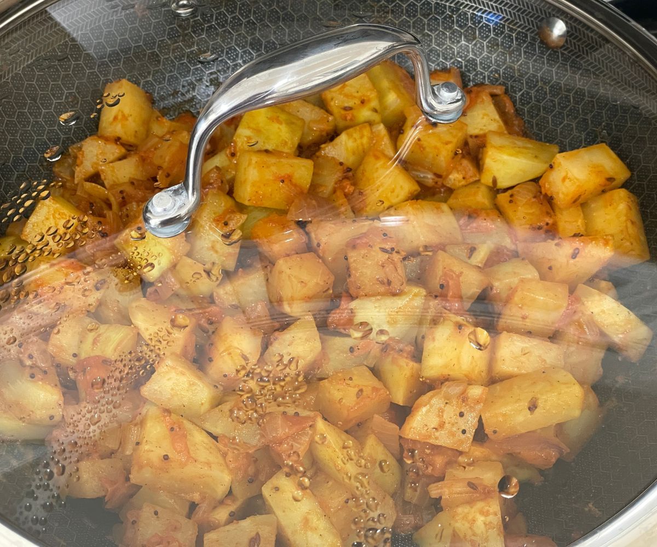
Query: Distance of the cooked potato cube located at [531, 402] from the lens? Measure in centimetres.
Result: It's 29.6 centimetres away.
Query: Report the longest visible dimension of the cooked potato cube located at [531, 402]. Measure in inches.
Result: close to 1.4 inches
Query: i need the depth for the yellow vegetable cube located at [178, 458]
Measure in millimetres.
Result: It's about 286 millimetres away.
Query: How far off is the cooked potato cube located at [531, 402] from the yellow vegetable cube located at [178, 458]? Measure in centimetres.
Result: Looks like 11.9 centimetres.
